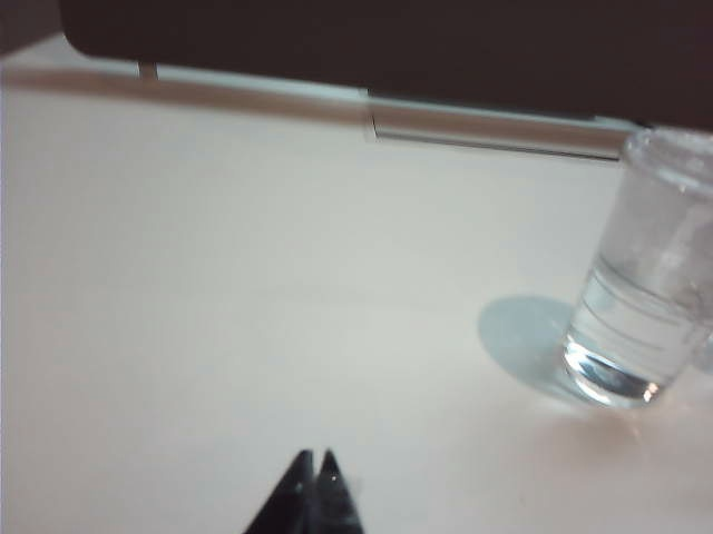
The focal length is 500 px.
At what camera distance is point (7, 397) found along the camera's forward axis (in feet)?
0.841

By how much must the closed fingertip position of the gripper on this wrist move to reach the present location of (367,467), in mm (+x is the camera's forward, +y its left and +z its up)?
(155, -10, -61)

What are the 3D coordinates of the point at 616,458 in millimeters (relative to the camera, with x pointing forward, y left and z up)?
(275, -136, -103)

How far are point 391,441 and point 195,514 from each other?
0.326 ft

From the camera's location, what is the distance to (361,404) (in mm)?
283

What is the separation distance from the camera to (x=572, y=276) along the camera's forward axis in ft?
1.389

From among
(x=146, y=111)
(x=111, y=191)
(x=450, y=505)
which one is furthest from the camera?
(x=146, y=111)

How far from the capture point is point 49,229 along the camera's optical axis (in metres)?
0.382

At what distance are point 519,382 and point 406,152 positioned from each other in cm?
36.2

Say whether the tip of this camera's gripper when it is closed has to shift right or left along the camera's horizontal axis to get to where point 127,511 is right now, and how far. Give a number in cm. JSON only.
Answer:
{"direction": "left", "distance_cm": 9.3}

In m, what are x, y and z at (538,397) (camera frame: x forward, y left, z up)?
(0.305, -0.104, -0.078)

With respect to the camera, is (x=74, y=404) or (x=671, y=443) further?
(x=671, y=443)

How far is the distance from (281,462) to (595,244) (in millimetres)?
364

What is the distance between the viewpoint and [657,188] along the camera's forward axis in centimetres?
23.2

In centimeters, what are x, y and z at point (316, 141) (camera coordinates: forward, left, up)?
(59.9, 5.8, 15.0)

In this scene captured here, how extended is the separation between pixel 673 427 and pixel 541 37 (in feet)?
1.890

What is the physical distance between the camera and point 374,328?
1.106 feet

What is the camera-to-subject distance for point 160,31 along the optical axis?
0.679 meters

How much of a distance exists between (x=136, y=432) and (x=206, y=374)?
48 mm

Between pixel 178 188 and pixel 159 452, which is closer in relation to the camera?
pixel 159 452

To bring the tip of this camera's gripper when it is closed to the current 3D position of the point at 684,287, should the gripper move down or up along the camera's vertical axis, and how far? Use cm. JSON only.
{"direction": "up", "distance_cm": 2.9}

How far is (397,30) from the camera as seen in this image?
2.241ft

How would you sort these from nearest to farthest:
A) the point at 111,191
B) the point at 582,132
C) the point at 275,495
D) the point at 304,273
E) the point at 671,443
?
1. the point at 275,495
2. the point at 671,443
3. the point at 304,273
4. the point at 111,191
5. the point at 582,132

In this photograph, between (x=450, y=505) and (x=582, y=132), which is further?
(x=582, y=132)

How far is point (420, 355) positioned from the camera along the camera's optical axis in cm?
32.1

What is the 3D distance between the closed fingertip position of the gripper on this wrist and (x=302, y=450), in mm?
169

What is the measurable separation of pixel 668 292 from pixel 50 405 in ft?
1.020
